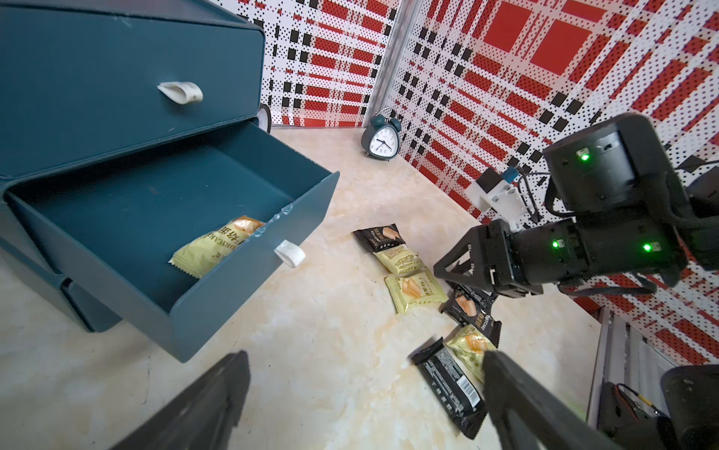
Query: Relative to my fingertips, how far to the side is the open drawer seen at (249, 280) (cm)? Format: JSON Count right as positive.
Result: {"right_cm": -8.6}
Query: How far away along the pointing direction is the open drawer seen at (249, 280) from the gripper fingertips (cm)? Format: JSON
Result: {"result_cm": 9.0}
